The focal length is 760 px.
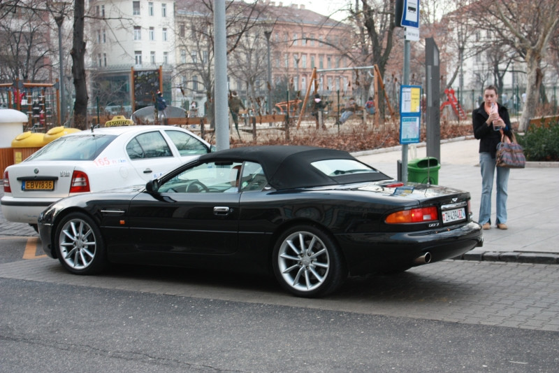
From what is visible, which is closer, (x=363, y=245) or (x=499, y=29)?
(x=363, y=245)

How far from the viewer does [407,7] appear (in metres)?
9.30

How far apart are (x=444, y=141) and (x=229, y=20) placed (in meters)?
15.8

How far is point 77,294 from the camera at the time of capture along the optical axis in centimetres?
714

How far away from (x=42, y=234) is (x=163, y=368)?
409 centimetres

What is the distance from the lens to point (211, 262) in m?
7.15

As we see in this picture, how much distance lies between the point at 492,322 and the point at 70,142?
22.2ft

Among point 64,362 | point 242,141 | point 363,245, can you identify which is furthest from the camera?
point 242,141

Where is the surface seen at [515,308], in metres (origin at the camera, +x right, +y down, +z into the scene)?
(1.93, 1.00, 6.18)

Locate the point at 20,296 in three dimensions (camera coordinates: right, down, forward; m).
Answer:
(-2.42, 1.03, 7.07)

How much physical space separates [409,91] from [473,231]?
3228 mm

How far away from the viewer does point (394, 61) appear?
2945 inches

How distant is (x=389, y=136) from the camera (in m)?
24.9

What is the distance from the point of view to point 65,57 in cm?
6700

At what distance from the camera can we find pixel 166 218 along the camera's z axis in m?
7.36

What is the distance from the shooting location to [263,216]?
6.80m

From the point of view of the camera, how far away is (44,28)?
58.8m

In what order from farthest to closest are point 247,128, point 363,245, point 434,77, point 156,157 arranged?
point 247,128
point 434,77
point 156,157
point 363,245

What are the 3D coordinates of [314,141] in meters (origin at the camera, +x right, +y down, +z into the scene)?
(1.05, -1.38, 22.95)

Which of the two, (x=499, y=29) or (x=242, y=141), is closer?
(x=242, y=141)

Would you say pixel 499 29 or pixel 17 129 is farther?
pixel 499 29

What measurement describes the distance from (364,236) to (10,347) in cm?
289

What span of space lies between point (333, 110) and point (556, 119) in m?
10.0
